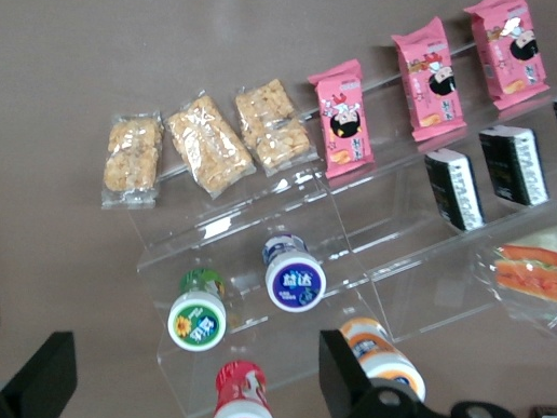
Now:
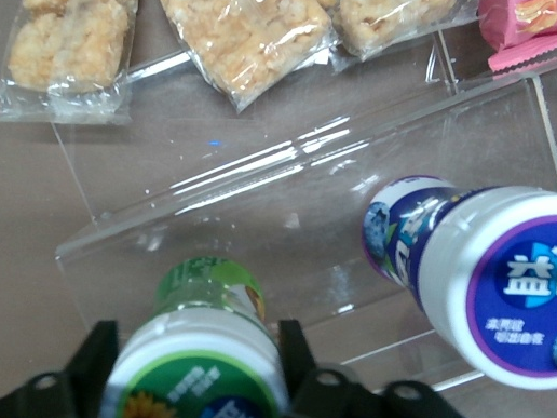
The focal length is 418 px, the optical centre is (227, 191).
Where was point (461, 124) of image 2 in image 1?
[304, 210]
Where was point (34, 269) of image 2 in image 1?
[114, 270]
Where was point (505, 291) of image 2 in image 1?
[283, 283]
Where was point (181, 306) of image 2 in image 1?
[190, 290]
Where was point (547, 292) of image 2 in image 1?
[295, 284]
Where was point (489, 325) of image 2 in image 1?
[279, 293]
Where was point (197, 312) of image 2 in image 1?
[195, 292]
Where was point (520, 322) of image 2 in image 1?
[288, 292]
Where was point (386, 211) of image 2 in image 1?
[268, 250]
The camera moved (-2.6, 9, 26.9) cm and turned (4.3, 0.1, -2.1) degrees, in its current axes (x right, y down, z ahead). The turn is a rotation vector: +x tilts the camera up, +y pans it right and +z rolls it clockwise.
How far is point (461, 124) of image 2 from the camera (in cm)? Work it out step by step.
Match in image 1: (304, 210)
Lens distortion: small
Corrected for the turn = (304, 210) rotated by (-4.3, -0.1, 2.1) degrees = (302, 244)
Disparity in x = 302 - 461 = -159 px
Pixels from centre = 302 - 227 = 75 px
Depth = (focal length * move right - pixels from centre * move ahead) / disparity = (418 * (-2.6) - 75 * 26.9) / (-159) = (-1086.8 - 2017.5) / (-159) = -3104.3 / (-159) = 19.5 cm
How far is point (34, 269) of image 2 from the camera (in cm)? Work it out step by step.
Match in image 1: (114, 270)
Lens distortion: small
Corrected for the turn = (114, 270) rotated by (-4.3, -0.1, 2.1) degrees = (108, 299)
Disparity in x = 108 - 34 = 74 px
Pixels from centre = 108 - 227 = -119 px
Depth = (focal length * move right - pixels from centre * move ahead) / disparity = (418 * (-2.6) - (-119) * 26.9) / 74 = (-1086.8 - (-3201.1)) / 74 = 2114.3 / 74 = 28.6 cm
